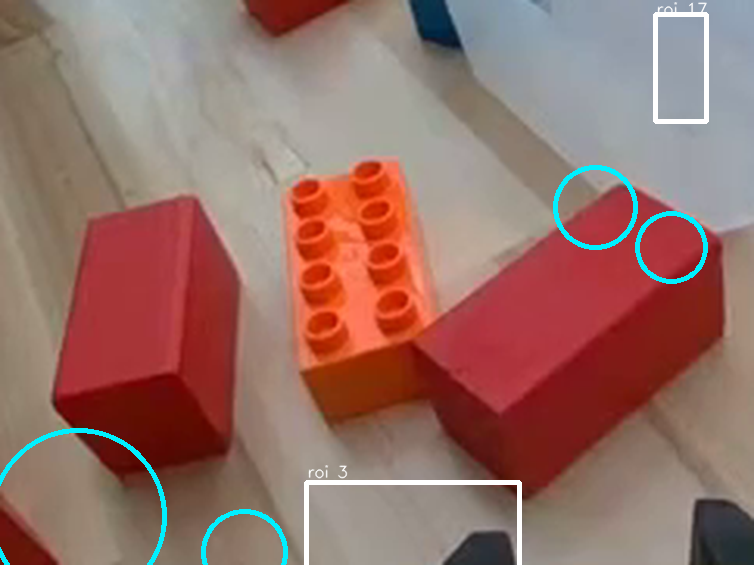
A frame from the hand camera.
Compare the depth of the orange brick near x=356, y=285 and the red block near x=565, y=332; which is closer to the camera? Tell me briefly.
Looks like the red block.
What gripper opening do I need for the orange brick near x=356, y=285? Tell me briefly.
I'd put it at 3.1 cm.
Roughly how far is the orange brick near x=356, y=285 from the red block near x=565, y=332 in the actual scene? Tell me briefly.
Estimated: 5.9 cm.
